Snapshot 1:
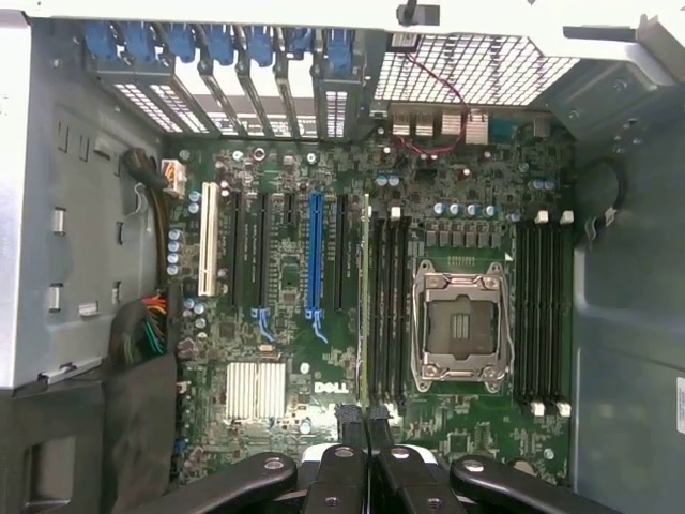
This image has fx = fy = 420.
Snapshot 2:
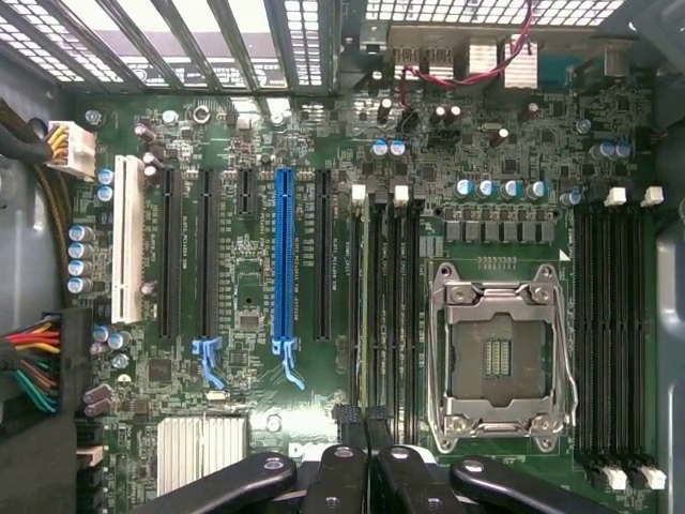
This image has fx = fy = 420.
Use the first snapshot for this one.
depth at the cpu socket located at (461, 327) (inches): 13
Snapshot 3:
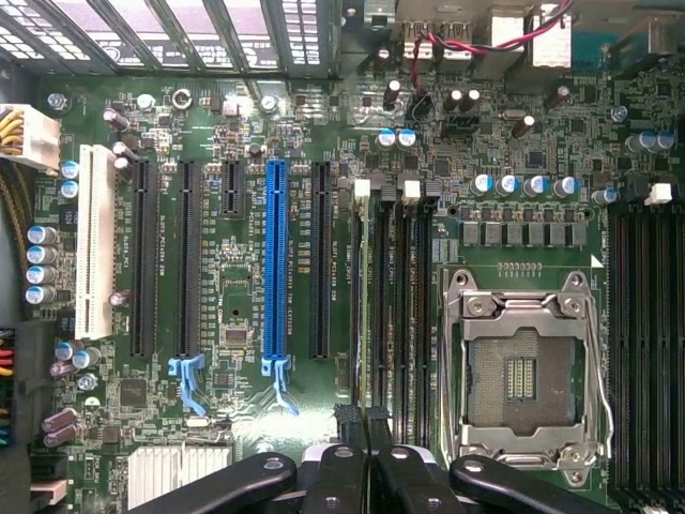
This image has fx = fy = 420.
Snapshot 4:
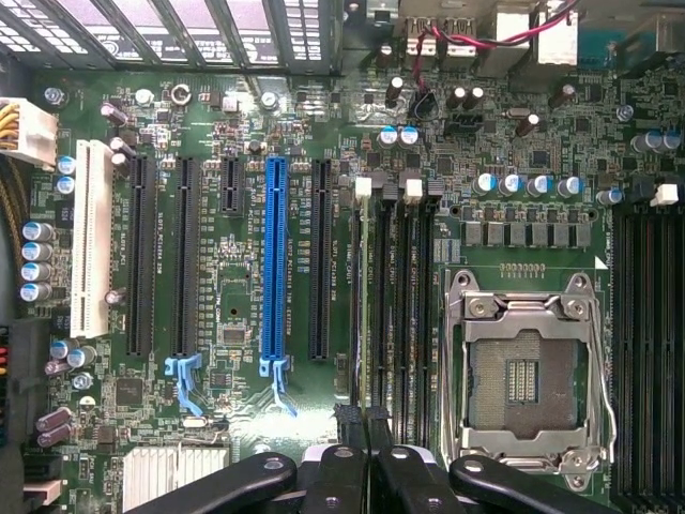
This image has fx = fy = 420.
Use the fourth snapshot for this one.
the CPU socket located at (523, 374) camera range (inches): 8
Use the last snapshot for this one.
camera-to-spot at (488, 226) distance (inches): 8
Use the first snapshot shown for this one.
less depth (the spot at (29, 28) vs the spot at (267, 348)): spot at (29, 28)
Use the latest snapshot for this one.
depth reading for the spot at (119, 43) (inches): 7
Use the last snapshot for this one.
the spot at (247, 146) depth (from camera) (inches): 8
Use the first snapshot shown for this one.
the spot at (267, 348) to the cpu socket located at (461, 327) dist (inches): 6
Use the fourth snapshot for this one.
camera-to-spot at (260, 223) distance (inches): 8
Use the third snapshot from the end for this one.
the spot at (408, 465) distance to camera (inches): 4
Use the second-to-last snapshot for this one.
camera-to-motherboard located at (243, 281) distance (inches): 8
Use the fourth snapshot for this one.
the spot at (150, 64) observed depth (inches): 8
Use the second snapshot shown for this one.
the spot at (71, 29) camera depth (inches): 7
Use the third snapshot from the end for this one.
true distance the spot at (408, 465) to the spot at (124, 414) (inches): 8
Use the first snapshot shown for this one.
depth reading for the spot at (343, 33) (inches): 8
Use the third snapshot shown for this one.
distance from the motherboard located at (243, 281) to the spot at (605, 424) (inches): 7
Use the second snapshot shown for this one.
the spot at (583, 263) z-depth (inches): 9
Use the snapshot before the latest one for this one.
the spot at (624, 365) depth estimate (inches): 8
